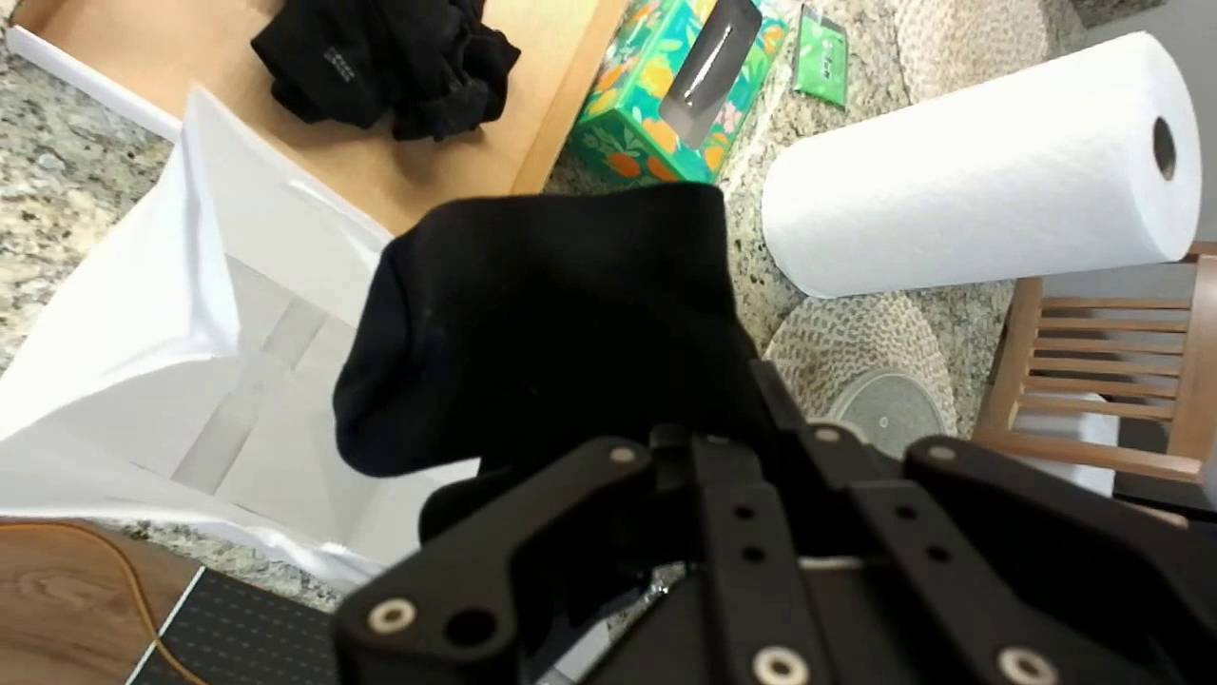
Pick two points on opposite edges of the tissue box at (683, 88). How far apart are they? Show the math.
Real size ≈ 13.8 cm
Endpoints: (608, 52), (744, 118)
Apparent size = √((744 - 608)² + (118 - 52)²) = 151 px
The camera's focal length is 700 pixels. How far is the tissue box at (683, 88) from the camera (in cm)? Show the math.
Depth = focal length × real size / apparent size = 700 × 13.8 / 151 = 64.0 cm
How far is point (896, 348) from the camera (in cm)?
75.8
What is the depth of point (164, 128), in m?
0.446
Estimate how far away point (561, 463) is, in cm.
11.9
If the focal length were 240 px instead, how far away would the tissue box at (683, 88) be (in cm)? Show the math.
Depth = focal length × real size / apparent size = 240 × 13.8 / 151 = 21.9 cm
